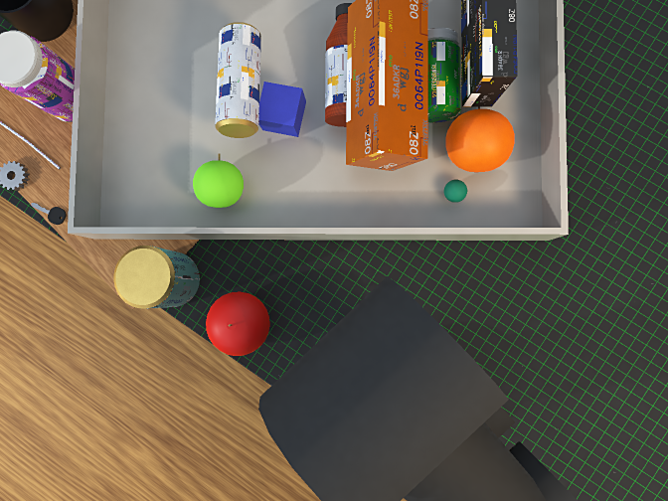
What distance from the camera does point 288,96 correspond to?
733 mm

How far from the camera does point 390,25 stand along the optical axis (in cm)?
66.9

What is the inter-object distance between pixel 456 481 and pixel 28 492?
4.999 feet

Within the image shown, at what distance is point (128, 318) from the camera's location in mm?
1531

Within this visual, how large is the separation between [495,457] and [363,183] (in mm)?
436

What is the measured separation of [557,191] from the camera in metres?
0.695

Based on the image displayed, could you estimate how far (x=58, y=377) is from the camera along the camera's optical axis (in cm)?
153.0

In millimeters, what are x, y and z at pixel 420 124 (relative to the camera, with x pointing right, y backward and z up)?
(100, -678, 145)

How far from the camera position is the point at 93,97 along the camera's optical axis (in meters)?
0.766

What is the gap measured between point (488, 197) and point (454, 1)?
0.870ft

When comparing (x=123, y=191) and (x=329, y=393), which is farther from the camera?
(x=123, y=191)

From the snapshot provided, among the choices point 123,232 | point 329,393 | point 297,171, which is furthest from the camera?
point 297,171

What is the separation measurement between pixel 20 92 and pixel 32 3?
0.141m

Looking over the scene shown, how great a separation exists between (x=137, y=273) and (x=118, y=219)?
15.2 centimetres

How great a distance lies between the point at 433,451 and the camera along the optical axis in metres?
0.327

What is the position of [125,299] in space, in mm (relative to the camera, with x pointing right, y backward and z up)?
(-242, -667, -57)

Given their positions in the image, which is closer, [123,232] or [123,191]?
[123,232]

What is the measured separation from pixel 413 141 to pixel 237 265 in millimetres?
283

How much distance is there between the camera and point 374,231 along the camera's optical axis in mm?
692

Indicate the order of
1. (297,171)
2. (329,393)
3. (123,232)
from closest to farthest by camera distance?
1. (329,393)
2. (123,232)
3. (297,171)

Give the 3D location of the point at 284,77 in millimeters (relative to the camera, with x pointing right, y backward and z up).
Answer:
(-67, -787, 235)

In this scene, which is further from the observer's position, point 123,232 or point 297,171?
point 297,171

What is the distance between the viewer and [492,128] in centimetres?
68.5
